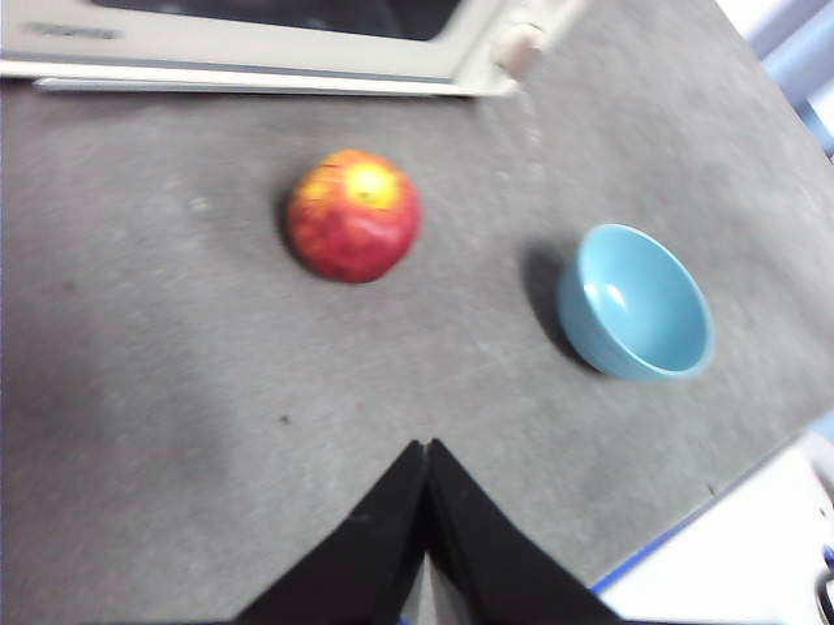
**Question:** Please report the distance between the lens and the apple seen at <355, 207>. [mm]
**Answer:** 321 millimeters.

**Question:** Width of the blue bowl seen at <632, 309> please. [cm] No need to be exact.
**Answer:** 11 centimeters.

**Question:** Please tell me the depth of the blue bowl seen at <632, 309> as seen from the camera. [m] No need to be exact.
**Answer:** 0.48 meters.

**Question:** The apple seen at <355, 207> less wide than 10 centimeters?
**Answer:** Yes.

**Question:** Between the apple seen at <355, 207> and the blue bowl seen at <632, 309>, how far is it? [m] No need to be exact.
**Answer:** 0.27 meters.

